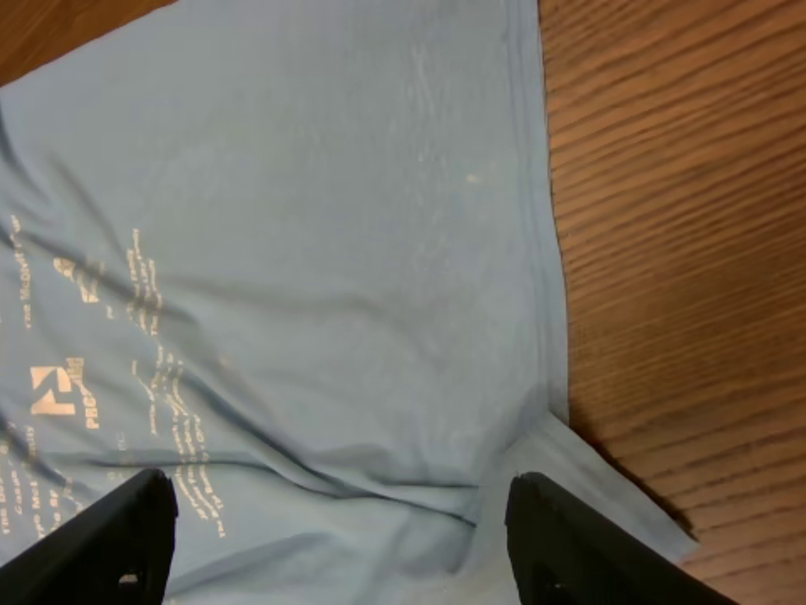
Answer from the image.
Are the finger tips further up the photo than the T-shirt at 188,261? no
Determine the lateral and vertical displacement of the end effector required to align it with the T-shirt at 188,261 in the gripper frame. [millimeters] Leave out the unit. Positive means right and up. (-99, -53)
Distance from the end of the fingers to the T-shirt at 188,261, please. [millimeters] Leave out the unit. 283
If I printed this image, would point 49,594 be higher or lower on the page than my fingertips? lower
